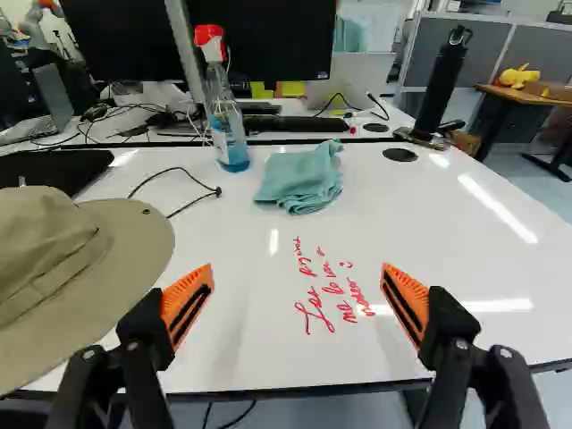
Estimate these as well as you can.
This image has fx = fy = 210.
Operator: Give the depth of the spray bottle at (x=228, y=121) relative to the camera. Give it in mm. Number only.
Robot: 448
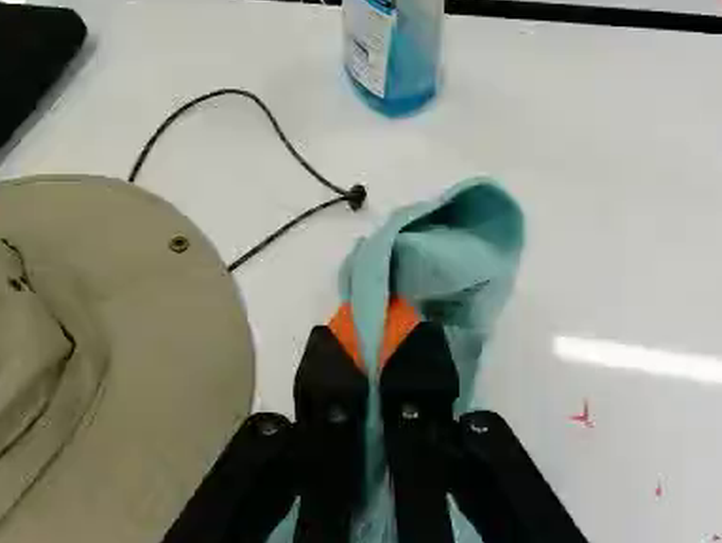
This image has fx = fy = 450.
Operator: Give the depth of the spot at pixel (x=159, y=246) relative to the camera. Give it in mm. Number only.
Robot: 310
